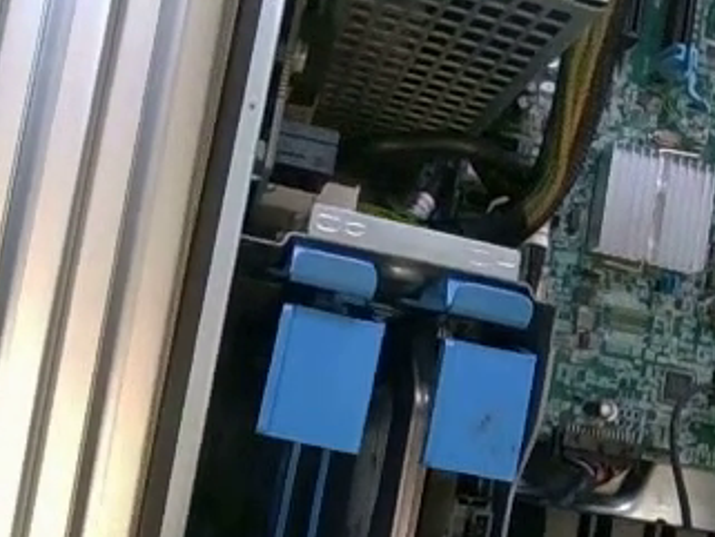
Any idea how far pixel (136, 308) is from pixel (304, 359), in m? Round it. Answer: Approx. 0.17 m.
Where along the depth axis is pixel (136, 308), counting from the camera, in m? Round it. Answer: Approx. 0.32 m.
How far away does pixel (10, 88) sit from the point where this was shot, in m? Round it. Answer: Approx. 0.32 m.
For pixel (304, 359) and pixel (622, 190), whose distance to the camera is larger? Answer: Pixel (622, 190).
Tell me how far into the scene pixel (471, 192) sits, measured from the camera. Use m. Round it. Answer: Approx. 0.31 m.
What is the depth value of pixel (237, 440), in m? Round it. Answer: Approx. 0.18 m.
Work out how far pixel (642, 473) is from the camera's viewpoint. Use m. Round it. Answer: Approx. 0.33 m.
